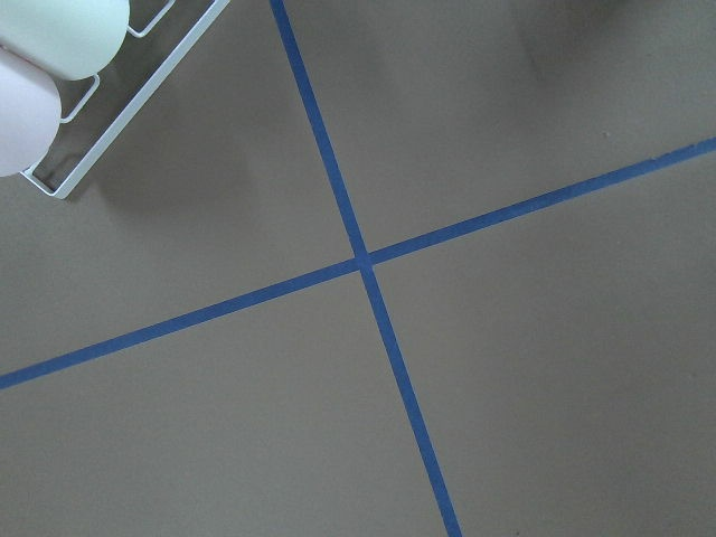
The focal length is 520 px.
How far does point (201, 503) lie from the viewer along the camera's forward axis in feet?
1.289

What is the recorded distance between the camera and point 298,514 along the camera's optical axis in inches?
15.40

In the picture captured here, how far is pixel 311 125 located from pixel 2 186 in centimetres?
24.4

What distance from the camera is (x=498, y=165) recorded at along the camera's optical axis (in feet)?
1.297

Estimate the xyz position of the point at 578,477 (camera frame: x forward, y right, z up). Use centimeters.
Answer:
(38.8, 16.5, -15.4)

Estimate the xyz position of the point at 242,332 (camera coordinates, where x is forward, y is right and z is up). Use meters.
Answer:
(0.396, -0.088, -0.047)

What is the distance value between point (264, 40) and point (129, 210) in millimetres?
167

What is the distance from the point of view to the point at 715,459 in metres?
0.386

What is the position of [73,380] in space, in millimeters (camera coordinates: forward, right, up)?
(397, -218, -84)

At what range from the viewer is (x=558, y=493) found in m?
0.388

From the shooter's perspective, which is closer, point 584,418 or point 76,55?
point 76,55

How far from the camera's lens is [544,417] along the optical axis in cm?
39.0

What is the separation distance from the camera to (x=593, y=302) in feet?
1.284

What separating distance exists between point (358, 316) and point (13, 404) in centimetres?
27.3

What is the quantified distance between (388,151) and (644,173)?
19.4 centimetres

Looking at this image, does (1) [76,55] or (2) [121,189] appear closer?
(1) [76,55]

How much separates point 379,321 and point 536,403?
132 mm

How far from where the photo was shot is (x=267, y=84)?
0.400 m

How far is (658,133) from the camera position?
0.394m

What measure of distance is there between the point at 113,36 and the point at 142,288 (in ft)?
0.583
